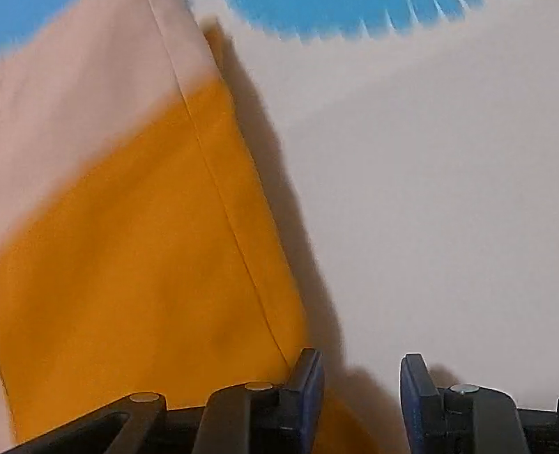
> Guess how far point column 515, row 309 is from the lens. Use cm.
approximately 17.1 cm
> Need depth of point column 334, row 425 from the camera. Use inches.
approximately 5.7 in
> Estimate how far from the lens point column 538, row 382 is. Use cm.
approximately 15.6 cm
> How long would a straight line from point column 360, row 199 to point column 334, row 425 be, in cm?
approximately 10.4 cm
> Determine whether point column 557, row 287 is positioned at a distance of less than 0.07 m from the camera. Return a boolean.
false
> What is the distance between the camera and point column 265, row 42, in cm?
approximately 29.8 cm
